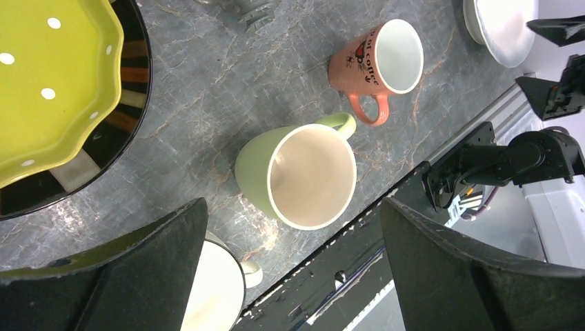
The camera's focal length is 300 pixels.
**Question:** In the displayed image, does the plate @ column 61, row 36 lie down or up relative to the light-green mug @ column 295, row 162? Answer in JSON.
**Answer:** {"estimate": "up"}

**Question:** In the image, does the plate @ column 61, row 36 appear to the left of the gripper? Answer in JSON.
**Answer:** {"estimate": true}

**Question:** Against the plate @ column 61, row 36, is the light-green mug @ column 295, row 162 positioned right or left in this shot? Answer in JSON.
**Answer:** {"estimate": "right"}

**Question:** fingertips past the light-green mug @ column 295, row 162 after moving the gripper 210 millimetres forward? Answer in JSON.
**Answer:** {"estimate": true}

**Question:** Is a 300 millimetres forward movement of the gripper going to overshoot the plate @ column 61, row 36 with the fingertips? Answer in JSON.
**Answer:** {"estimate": true}

